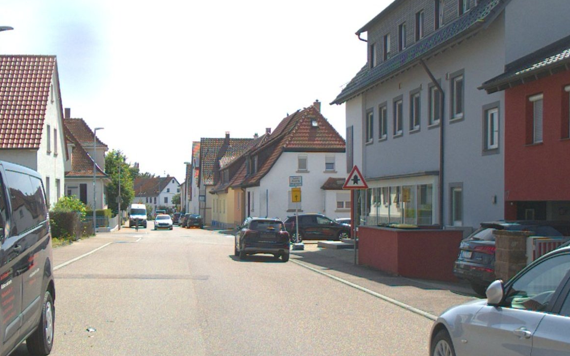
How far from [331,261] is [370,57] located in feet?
36.8

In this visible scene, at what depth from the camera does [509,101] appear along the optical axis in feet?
70.9

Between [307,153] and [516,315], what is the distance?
180 feet

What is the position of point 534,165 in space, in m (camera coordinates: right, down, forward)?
(6.14, -0.28, 20.16)

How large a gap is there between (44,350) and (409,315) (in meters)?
6.94

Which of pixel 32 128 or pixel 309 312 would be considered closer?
pixel 309 312

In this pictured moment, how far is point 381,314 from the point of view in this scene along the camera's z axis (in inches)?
523

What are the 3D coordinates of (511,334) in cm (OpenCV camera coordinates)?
(156, 104, 558)

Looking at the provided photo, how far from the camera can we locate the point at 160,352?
8.70 metres

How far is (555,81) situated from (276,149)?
1768 inches

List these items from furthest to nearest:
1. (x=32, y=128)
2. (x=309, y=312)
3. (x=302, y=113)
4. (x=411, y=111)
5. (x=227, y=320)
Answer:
(x=302, y=113) > (x=32, y=128) > (x=411, y=111) > (x=309, y=312) > (x=227, y=320)

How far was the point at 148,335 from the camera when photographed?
10.1 metres

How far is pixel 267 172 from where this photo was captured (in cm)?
5955

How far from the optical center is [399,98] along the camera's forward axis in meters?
30.6

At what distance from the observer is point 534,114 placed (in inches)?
813

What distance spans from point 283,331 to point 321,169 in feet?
164

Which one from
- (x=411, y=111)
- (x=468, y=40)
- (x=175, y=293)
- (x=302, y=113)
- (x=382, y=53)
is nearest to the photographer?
(x=175, y=293)

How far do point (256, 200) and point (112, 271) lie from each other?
39.4 metres

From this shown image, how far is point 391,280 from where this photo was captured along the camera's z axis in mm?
19948

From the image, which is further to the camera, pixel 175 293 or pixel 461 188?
pixel 461 188

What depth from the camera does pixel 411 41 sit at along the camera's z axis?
29.8 metres

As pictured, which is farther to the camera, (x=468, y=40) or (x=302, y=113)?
(x=302, y=113)

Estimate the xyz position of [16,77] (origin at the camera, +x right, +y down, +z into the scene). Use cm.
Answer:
(-1442, -518, 4196)
